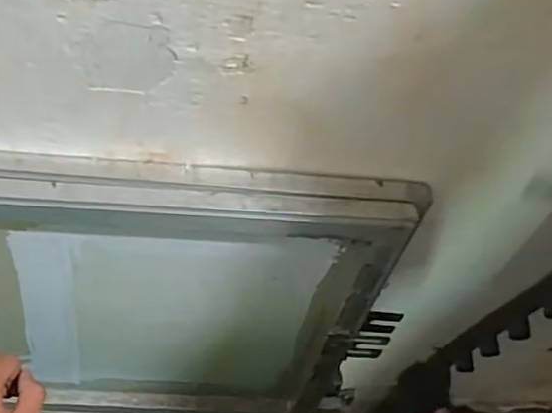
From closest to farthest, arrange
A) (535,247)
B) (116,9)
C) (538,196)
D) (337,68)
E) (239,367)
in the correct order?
(116,9) < (337,68) < (538,196) < (535,247) < (239,367)

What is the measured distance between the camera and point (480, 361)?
4.578ft

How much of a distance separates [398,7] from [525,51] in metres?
0.113

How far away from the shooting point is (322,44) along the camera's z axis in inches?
20.84

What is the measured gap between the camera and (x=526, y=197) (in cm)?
72.7

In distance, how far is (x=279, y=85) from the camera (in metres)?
0.561

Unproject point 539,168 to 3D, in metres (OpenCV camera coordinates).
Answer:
(0.257, -0.034, 0.683)

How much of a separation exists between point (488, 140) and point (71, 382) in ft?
2.084

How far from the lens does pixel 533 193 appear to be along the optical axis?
0.723 metres

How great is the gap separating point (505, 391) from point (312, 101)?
105.1 cm

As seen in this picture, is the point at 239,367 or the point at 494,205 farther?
the point at 239,367

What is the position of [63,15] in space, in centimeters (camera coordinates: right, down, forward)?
(-16.2, -14.3, 47.9)

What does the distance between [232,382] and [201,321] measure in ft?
0.537

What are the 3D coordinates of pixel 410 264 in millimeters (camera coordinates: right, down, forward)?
(171, 79, 851)

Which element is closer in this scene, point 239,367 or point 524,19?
point 524,19

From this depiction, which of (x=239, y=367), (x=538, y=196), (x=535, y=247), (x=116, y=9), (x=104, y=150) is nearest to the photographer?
(x=116, y=9)

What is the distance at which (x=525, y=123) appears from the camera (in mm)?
618

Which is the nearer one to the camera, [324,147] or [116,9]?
[116,9]

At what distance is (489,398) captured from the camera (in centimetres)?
141.2

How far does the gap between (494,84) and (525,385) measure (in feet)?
3.227

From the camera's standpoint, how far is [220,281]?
0.768 metres

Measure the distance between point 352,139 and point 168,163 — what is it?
18.3cm

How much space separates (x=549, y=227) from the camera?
77.4cm
